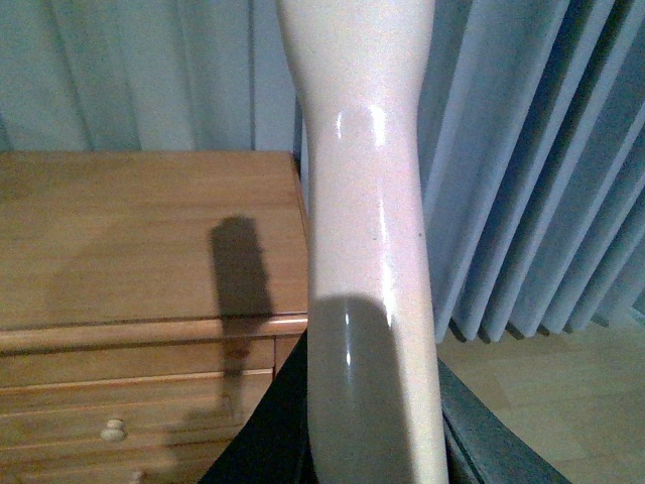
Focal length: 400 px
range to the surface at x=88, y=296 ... 40 centimetres
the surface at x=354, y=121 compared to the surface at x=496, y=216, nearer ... The surface at x=354, y=121
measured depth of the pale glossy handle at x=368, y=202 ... 7 centimetres
